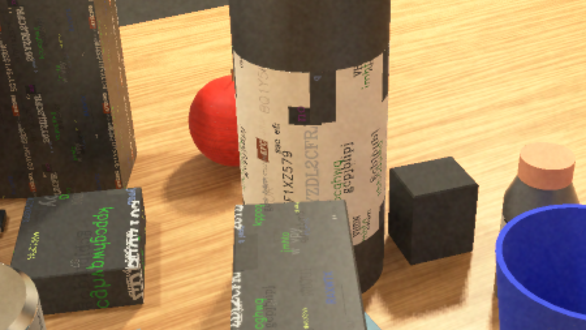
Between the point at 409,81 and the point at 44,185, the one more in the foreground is the point at 44,185.
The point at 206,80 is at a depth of 79.0 cm.
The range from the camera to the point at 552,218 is 42.3 cm.
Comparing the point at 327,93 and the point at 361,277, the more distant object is the point at 361,277.
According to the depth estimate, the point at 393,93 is 75.4 cm from the camera.
